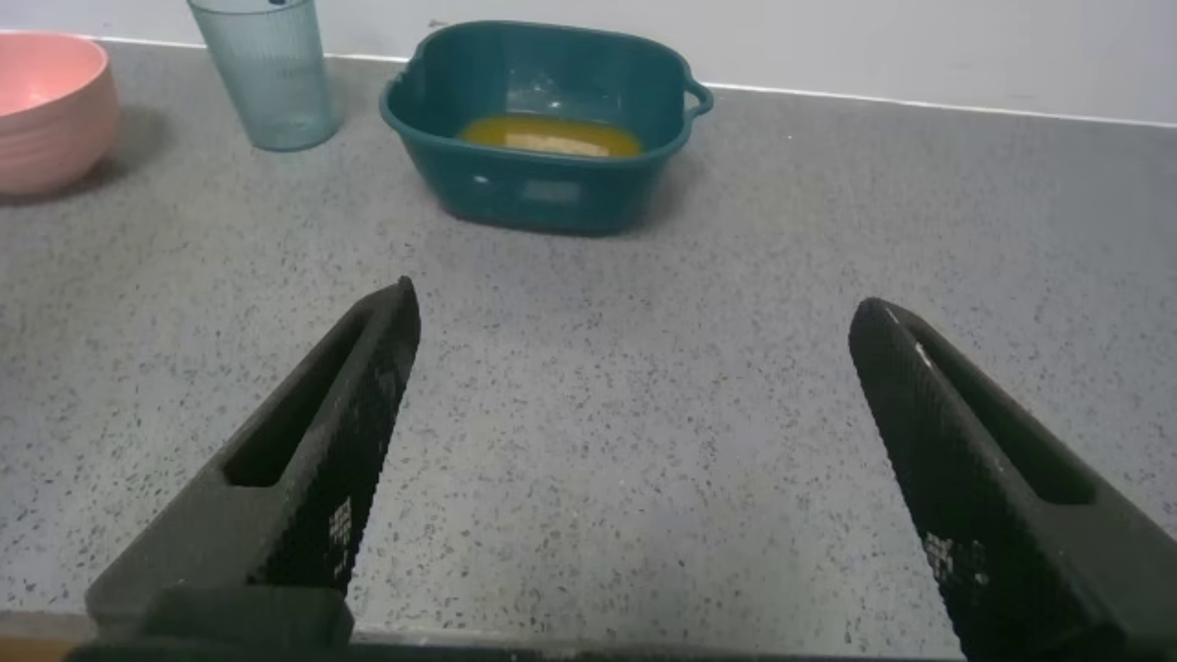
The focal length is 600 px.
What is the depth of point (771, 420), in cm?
33.1
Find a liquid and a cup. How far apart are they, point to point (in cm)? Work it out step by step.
Liquid: at (548, 135), depth ≈ 51.9 cm
Cup: at (271, 68), depth ≈ 44.0 cm
Difference in the image plane ≈ 20.3 cm
Depth difference = 51.9 - 44.0 = 7.9 cm
Total distance = √(difference in the image plane² + depth difference²) = √(20.3² + 7.9²) = 21.8 cm
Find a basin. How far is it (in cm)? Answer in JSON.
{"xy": [543, 184], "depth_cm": 37.9}
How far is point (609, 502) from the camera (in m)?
0.290
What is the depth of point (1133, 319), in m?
0.410
